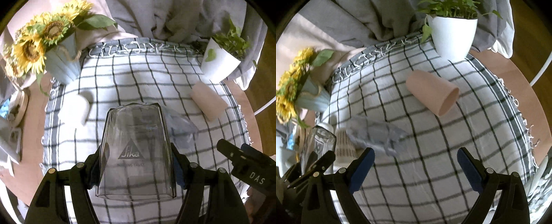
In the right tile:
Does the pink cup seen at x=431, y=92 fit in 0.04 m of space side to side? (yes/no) no
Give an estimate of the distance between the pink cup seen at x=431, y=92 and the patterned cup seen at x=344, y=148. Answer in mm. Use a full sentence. The real-world distance between the pink cup seen at x=431, y=92 and the patterned cup seen at x=344, y=148 is approximately 227 mm.
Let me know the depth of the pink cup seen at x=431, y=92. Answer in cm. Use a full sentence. The pink cup seen at x=431, y=92 has a depth from the camera of 19.3 cm.
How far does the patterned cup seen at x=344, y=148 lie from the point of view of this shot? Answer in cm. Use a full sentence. The distance between the lens and the patterned cup seen at x=344, y=148 is 19.9 cm.
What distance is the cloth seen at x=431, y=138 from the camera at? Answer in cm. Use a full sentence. From the viewpoint of this photo, the cloth seen at x=431, y=138 is 22.7 cm away.
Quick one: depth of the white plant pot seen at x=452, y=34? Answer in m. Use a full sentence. From where the picture was taken, the white plant pot seen at x=452, y=34 is about 0.194 m away.
